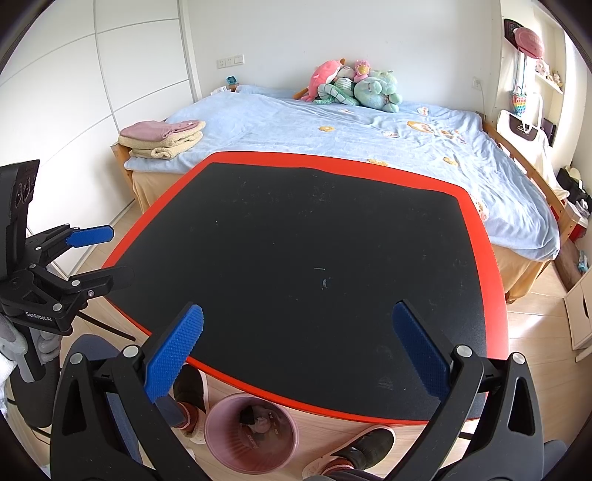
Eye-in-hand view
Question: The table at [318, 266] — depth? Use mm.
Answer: 326 mm

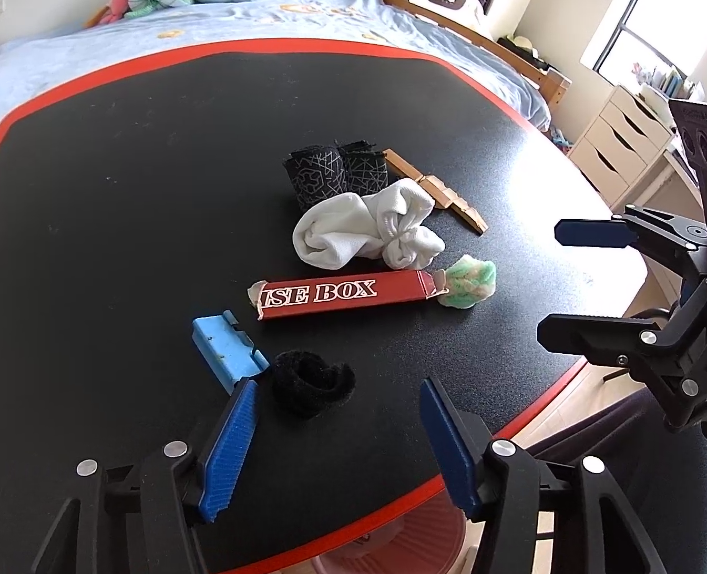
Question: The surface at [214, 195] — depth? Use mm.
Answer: 173 mm

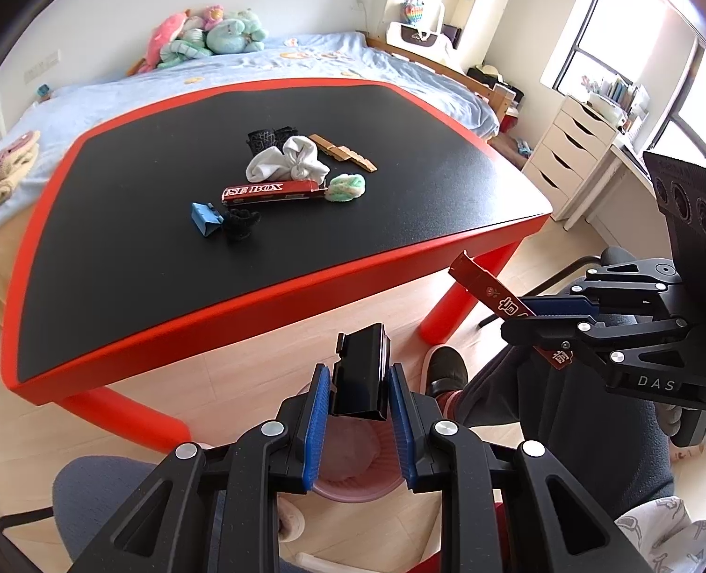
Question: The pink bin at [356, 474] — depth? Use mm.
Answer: 489 mm

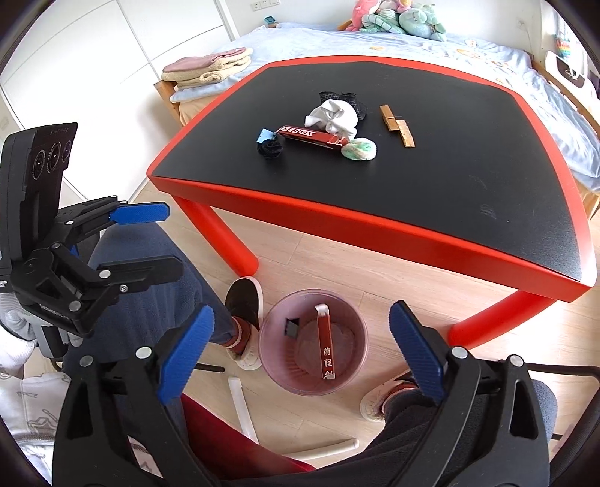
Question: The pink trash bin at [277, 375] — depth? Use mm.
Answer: 389 mm

